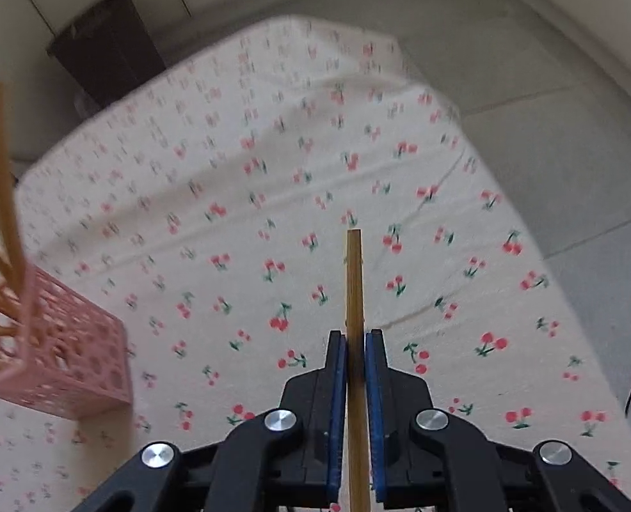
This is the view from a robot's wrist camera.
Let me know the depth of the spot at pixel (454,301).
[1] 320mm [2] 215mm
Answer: [2] 215mm
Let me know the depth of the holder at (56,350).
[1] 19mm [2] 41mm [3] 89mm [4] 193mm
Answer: [4] 193mm
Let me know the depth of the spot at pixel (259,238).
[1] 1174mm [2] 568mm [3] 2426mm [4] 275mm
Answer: [4] 275mm
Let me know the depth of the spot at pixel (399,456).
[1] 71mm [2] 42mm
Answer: [1] 71mm
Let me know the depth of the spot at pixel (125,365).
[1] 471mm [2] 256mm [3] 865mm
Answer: [2] 256mm
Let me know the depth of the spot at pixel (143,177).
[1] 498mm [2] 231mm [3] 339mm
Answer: [3] 339mm
